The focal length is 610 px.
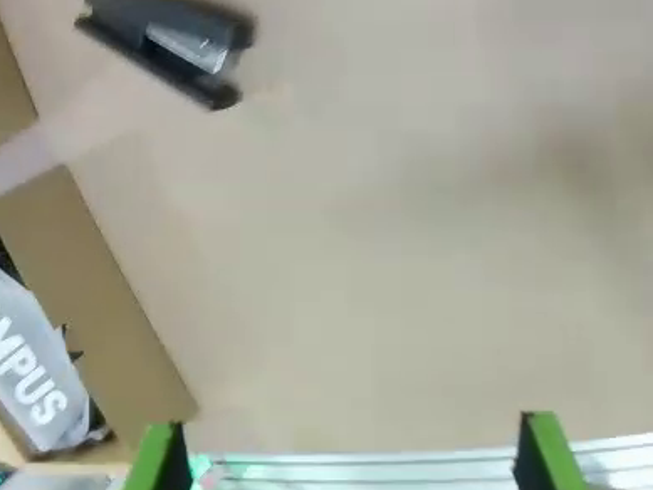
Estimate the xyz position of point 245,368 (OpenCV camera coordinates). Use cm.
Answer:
(-6.2, 9.5, 45.8)

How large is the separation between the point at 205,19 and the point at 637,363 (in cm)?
32.9

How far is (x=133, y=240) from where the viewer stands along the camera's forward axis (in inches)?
17.73

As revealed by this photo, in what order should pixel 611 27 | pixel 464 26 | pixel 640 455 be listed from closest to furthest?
pixel 611 27, pixel 464 26, pixel 640 455

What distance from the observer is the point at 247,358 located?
0.453 m

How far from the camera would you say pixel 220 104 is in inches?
13.77

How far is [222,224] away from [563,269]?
22.4cm

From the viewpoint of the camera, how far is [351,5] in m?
0.319

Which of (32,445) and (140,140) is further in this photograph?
(32,445)

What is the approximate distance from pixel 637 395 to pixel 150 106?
14.71 inches

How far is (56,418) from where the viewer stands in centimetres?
49.8

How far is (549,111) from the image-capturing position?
30.0cm

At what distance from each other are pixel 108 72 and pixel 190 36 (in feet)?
0.318

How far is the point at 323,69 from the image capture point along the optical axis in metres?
0.340

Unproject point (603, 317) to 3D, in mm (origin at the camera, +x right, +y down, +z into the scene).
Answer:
(164, 42, 331)

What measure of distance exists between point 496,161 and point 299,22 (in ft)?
0.448

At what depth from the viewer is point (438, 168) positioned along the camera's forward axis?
337mm

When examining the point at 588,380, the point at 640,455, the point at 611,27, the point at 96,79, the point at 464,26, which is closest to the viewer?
the point at 611,27

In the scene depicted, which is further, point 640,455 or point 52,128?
point 640,455

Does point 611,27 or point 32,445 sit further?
point 32,445

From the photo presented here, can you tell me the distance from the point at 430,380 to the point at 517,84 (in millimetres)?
202

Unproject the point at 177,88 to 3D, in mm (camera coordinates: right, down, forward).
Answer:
(-90, -95, 350)

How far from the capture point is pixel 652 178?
0.954ft
